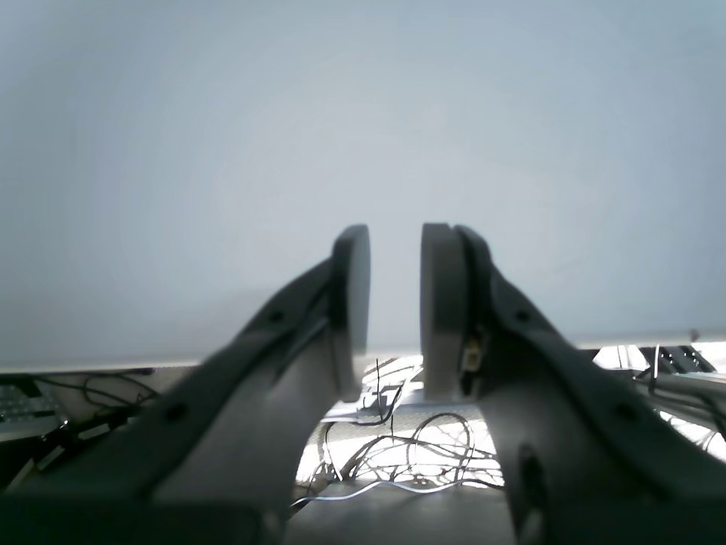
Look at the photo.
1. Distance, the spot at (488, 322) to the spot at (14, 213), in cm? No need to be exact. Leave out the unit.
25
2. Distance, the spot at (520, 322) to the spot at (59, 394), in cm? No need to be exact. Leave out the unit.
139
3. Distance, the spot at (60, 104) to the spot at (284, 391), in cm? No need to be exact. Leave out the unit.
23
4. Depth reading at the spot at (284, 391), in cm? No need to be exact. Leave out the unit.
8
